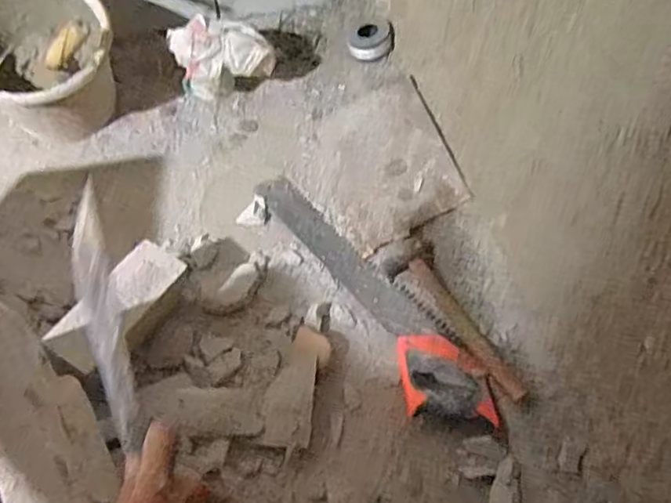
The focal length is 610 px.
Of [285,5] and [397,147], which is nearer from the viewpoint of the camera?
[397,147]

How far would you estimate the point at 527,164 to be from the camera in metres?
0.772

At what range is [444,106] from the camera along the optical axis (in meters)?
1.006

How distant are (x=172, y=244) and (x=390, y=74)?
1.695 feet

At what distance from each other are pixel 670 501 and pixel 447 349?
0.328 metres

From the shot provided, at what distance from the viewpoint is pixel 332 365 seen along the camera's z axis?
0.876 metres

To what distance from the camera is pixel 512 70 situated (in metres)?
0.748

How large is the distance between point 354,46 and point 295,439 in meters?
0.752

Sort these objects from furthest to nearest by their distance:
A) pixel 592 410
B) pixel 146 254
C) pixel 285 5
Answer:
1. pixel 285 5
2. pixel 146 254
3. pixel 592 410

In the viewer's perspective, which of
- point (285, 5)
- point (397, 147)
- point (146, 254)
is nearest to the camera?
point (146, 254)

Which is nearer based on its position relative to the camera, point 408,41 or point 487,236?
point 487,236

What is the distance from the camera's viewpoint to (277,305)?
936mm

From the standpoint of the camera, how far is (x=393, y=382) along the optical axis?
0.870 metres

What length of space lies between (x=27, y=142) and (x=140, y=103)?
0.878ft

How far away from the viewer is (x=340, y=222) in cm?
104.0

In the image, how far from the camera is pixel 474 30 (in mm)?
831

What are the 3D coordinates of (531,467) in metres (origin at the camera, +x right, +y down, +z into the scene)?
(0.247, 0.272, 0.773)

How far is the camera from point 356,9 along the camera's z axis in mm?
1265

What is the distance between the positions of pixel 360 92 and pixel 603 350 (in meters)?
0.685

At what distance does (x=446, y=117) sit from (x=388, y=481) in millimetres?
570

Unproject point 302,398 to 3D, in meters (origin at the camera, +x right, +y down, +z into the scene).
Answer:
(-0.045, 0.198, 0.828)

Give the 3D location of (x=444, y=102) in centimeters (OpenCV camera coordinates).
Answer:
(17.8, -24.3, 99.7)
